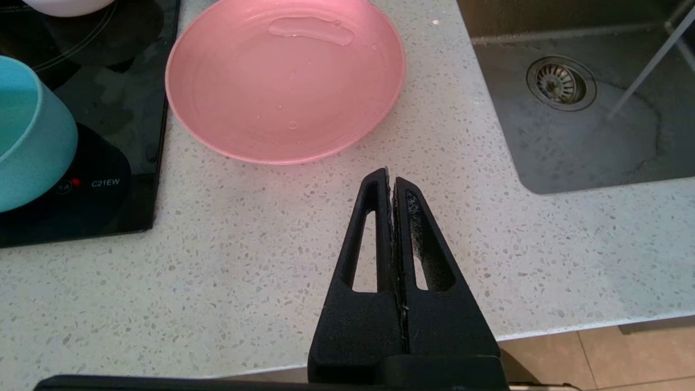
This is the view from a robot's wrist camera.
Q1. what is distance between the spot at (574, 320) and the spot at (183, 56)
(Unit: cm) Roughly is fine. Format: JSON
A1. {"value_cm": 38}

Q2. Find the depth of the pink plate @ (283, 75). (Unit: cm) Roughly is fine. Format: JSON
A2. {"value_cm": 35}

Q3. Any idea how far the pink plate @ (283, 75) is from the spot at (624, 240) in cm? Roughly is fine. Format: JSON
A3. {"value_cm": 32}

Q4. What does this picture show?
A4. A black gripper is over a speckled pale kitchen counter with a wet pink plate, beside a black cooktop with a blue pot and a metal sink with running water.

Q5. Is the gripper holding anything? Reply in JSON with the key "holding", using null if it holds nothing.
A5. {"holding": null}

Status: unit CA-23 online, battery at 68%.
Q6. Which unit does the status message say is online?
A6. Unit CA-23

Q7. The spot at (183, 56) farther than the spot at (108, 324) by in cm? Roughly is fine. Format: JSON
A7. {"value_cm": 8}

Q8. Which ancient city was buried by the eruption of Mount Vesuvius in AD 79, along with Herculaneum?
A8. The city of Pompeii was buried by the eruption.

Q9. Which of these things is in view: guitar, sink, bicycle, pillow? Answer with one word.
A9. Sink

